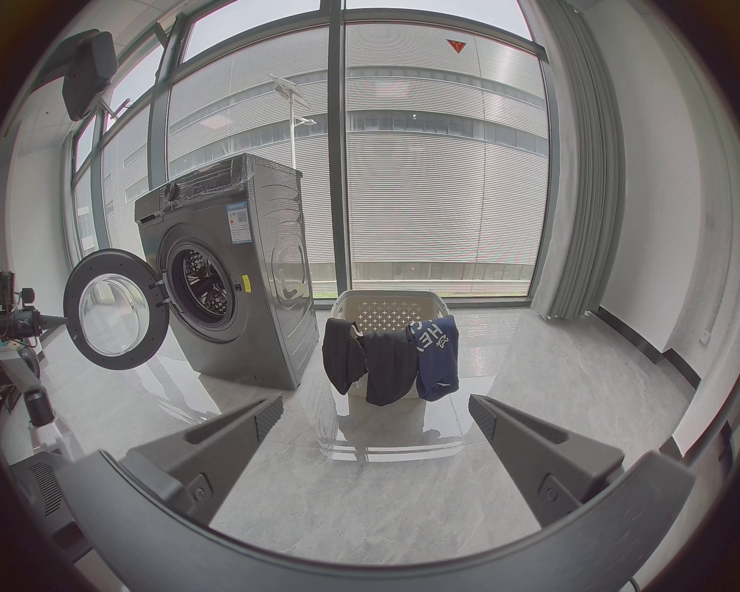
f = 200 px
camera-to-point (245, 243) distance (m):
0.483
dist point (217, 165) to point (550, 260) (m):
1.730
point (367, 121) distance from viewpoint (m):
0.933
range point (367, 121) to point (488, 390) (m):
1.513
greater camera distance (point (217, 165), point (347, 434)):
point (347, 434)
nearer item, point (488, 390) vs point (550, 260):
point (488, 390)
